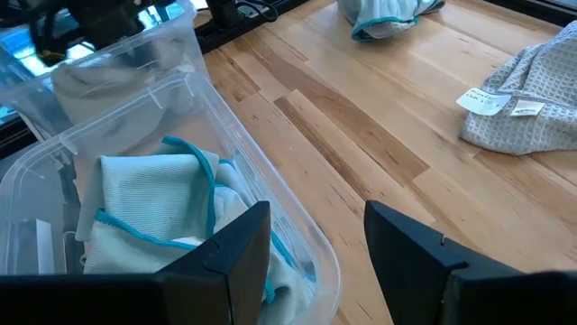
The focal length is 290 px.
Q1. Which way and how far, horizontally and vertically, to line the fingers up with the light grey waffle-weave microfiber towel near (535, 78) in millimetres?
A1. right by 287 and up by 29

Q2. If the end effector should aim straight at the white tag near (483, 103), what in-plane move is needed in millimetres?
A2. right by 217 and up by 0

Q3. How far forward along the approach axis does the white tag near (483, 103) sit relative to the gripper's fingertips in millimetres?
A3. 258

